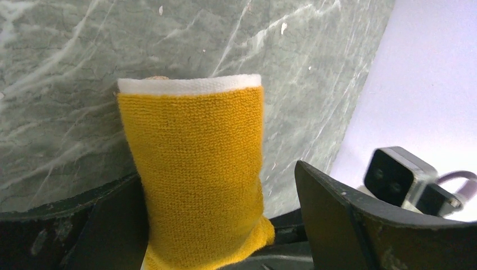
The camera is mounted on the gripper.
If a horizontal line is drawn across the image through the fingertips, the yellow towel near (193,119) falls above it.
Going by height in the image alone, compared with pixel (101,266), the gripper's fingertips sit higher.
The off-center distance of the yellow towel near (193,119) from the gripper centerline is 0.011 m left.
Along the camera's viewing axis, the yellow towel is 0.096 m out.
